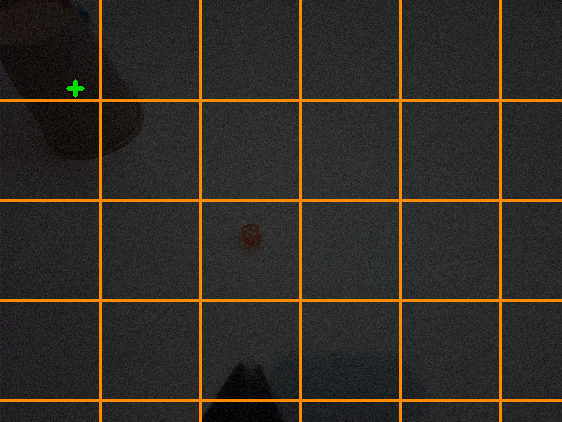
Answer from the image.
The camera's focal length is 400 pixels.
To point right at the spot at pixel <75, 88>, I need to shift 13.1 cm to the left and 1.3 cm up.
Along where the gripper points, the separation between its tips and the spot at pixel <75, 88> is 19.7 cm.
